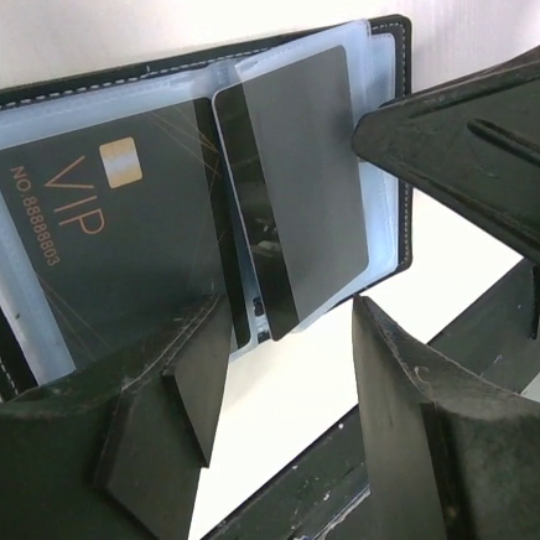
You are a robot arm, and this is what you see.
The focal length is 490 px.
**Determine if the thin dark card seen at (286,121) sits right or left of the black card seen at (118,204) in the picture.**
right

**Compared to the black card seen at (118,204), is the thin dark card seen at (286,121) down or up on screen?**
up

